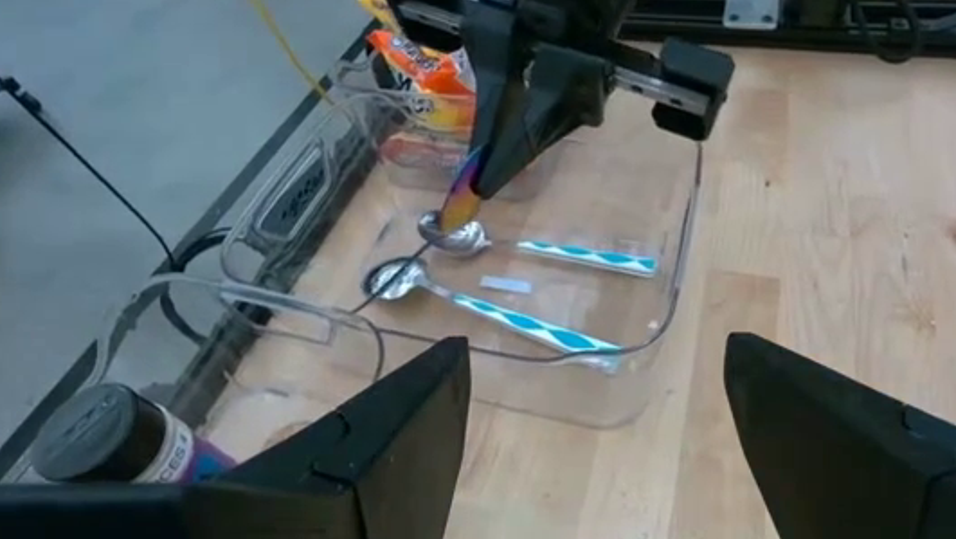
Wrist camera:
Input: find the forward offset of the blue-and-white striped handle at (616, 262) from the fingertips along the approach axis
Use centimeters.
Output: Looks like 29.4 cm.
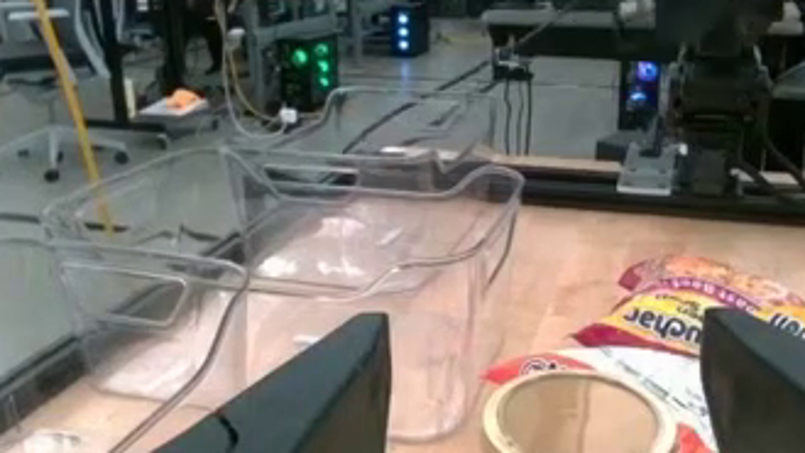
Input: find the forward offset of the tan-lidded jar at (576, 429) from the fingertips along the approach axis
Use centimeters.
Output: Looks like 11.5 cm.
